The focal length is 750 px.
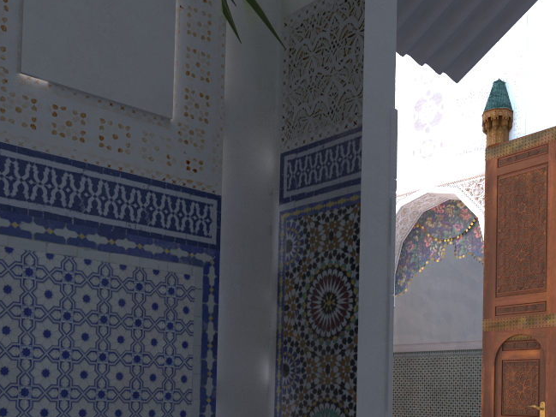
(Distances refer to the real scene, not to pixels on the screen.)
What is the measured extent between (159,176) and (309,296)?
12.8 inches

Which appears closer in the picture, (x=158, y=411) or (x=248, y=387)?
(x=158, y=411)

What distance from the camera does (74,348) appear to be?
1109mm

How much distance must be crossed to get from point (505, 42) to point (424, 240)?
1.46 m

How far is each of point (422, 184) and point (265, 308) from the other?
170 inches

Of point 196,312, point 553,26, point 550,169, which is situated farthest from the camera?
point 553,26

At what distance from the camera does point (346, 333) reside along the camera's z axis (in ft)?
4.06

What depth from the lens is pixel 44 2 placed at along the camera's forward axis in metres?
1.19

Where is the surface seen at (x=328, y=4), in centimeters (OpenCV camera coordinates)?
(9, -35, 143)

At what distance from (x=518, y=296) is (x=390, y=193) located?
376 cm

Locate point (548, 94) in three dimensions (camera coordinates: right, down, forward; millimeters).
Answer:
(1692, -690, 4963)

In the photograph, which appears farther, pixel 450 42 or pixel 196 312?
pixel 450 42

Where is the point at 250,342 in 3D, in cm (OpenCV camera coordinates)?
(-5, 24, 135)

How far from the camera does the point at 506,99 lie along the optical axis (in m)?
5.13

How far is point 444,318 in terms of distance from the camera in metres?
7.96

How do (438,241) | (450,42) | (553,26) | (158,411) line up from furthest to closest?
1. (438,241)
2. (553,26)
3. (450,42)
4. (158,411)

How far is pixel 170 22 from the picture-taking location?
1334 mm

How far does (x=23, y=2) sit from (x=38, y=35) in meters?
0.05

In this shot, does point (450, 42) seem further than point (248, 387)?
Yes

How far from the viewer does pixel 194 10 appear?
1.38 m

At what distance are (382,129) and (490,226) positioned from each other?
396 cm

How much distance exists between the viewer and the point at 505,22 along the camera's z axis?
3002 mm

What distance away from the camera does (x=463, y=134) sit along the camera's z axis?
5400mm
